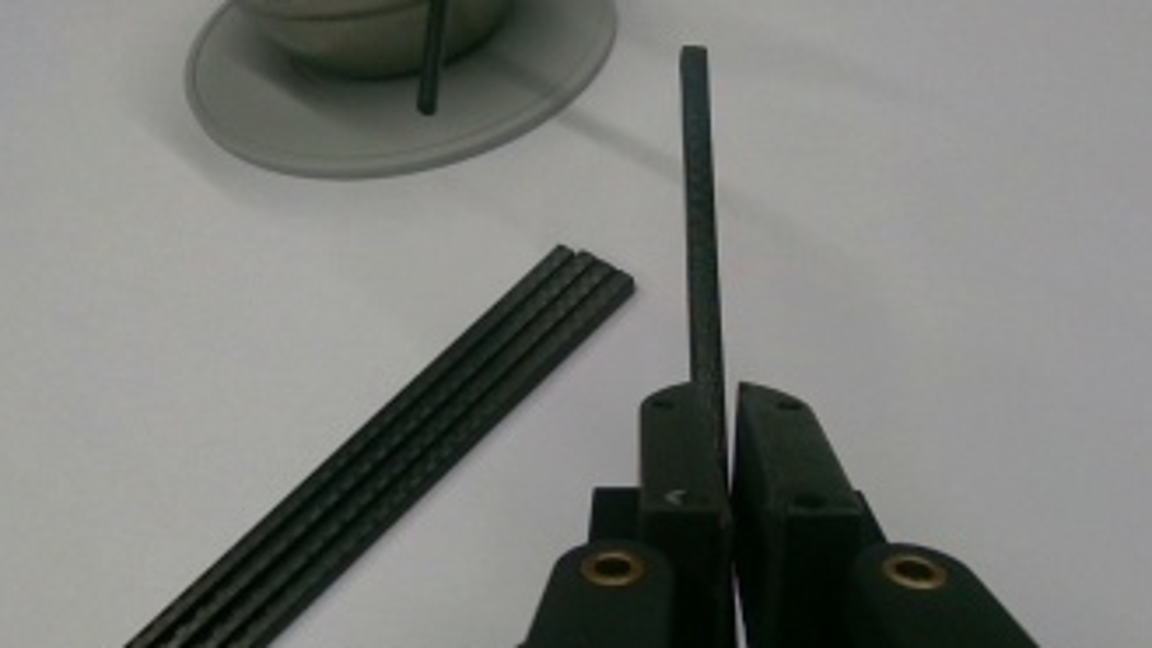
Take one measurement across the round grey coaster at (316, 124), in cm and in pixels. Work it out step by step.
Actual size ≈ 14.8 cm
Edges: (191, 104), (609, 54)
Apparent size = √((609 - 191)² + (104 - 54)²) = 421 px
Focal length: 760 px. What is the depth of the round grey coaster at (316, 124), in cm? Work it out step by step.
Depth = focal length × actual size / apparent size = 760 × 14.8 / 421 = 26.7 cm
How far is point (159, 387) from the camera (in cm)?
20.4
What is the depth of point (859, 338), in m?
0.200
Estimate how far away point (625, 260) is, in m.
0.219
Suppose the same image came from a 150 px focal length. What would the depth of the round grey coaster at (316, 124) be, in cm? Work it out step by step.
Depth = focal length × actual size / apparent size = 150 × 14.8 / 421 = 5.3 cm
